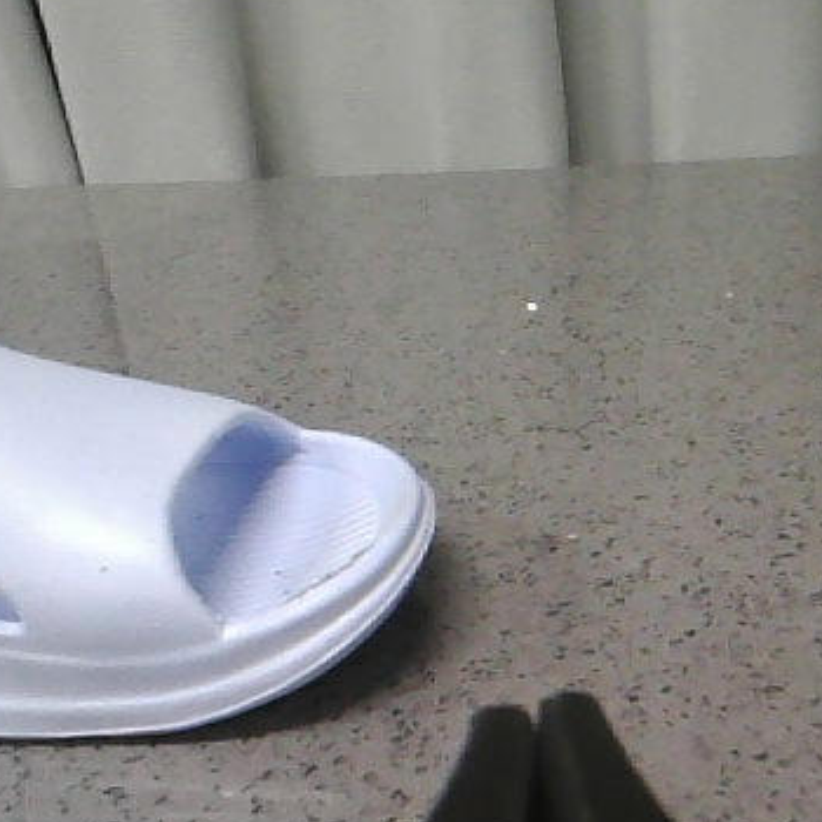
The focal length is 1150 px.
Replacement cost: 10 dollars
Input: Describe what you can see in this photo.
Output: A white open-toed slipper comes in from the left side, resting on a speckled floor. Pale curtain-like folds hang across the back, and the dark tips of a gripper show at the bottom edge.
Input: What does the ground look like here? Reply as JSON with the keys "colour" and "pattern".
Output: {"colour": "greyish brown", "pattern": "speckled"}
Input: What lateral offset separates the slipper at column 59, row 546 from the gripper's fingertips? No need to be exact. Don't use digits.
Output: Four inches to the left.
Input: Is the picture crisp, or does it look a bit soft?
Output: The picture looks a bit soft and grainy, without much fine detail.
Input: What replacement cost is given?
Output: The replacement cost given is 10 dollars.
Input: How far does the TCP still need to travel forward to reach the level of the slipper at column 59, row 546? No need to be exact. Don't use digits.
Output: Four inches.
